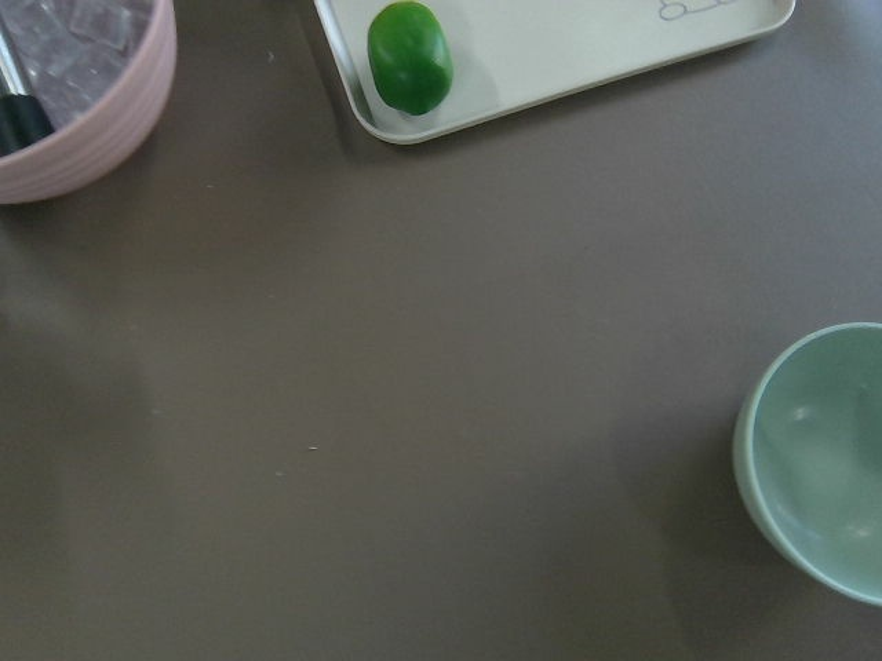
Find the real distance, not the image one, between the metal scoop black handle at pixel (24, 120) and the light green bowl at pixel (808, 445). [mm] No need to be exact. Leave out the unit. 444
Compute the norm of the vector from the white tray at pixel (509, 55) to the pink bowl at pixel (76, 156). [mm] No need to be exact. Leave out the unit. 262
